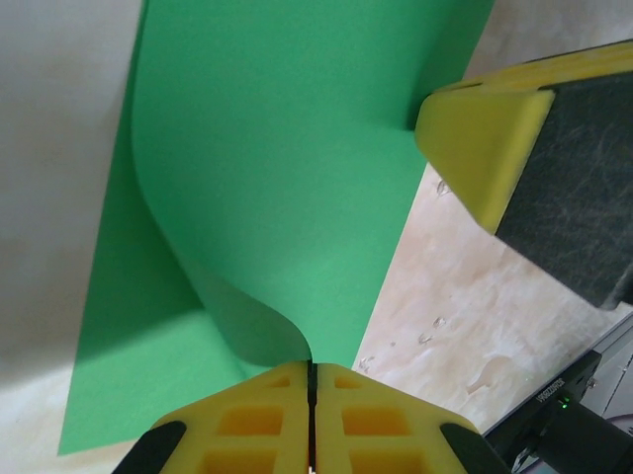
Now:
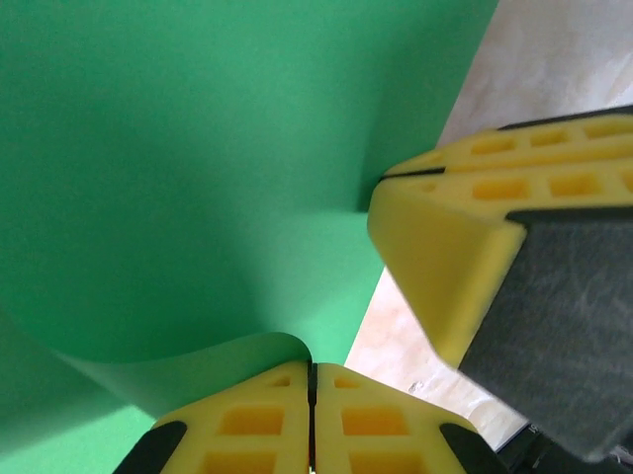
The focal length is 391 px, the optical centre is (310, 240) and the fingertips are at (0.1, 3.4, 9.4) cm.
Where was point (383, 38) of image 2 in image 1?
out of view
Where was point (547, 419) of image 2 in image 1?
[569, 273]
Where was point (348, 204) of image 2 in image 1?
[398, 122]
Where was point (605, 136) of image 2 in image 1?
[615, 52]
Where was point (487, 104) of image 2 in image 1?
[512, 45]
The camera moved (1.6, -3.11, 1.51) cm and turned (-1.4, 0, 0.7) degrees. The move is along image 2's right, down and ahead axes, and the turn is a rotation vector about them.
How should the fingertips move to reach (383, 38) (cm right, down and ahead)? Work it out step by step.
In image 1: out of view, so can't triangulate
Depth ≈ 8.8 cm
Right of the camera = (x − centre x) × depth ÷ focal length = (383 − 310) × 8.8 ÷ 391 = 1.6 cm
Down from the camera = (y − centre y) × depth ÷ focal length = (38 − 240) × 8.8 ÷ 391 = -4.5 cm
Offset = (right, down, depth) − fingertips = (1.6, -4.5, 8.8) − (0.1, 3.4, 9.4) = (1.5, -7.9, -0.6) cm
Between the fingers? no
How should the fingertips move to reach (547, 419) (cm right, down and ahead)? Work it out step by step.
In image 1: (569, 273)
Lens distortion: small
Without the rotation = (569, 273) rotated by (1.4, 0, -0.7) degrees = (569, 260)
Disparity in y = 260 − 419 = -159 px
Pixels from centre = 260 − 240 = 20 px
Depth = (focal length × move down − pixels from centre × move ahead) ÷ disparity = (391 × (-3.11) − 20 × 1.51) ÷ (-159) = (-1216.01 − 30.2) ÷ (-159) = -1246.21 ÷ (-159) = 7.8 cm
Right of the camera ≈ 4.9 cm
Down from the camera ≈ 3.7 cm
Offset = (right, down, depth) − fingertips = (4.9, 3.7, 7.8) − (0.1, 3.4, 9.4) = (4.8, 0.3, -1.6) cm
Between the fingers? maybe
